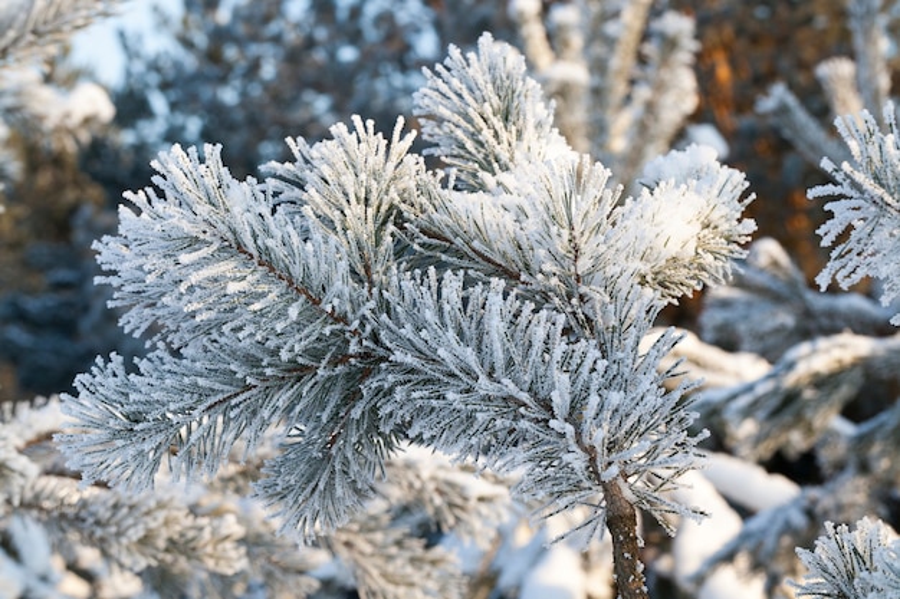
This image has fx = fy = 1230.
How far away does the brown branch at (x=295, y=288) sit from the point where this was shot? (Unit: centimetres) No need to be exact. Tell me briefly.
The brown branch at (x=295, y=288) appears at a camera distance of 73cm.
